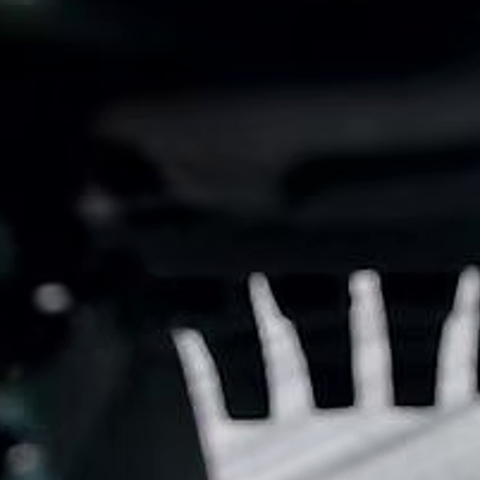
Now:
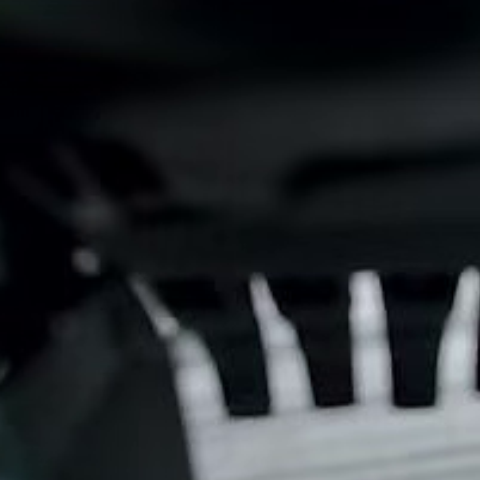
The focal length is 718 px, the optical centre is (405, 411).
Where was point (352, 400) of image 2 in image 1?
on the gripper
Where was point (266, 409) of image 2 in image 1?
on the gripper
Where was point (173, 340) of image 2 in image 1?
on the gripper
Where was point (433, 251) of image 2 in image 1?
on the gripper
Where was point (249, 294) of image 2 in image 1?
on the gripper
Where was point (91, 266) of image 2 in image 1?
on the gripper
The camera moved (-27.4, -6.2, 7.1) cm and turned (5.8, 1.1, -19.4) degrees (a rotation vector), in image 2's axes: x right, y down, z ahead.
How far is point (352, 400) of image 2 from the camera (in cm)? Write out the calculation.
In image 1: it moves with the camera, so can't triangulate
Depth ≈ 13.4 cm
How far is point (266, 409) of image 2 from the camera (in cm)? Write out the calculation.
In image 1: it moves with the camera, so can't triangulate
Depth ≈ 12.8 cm
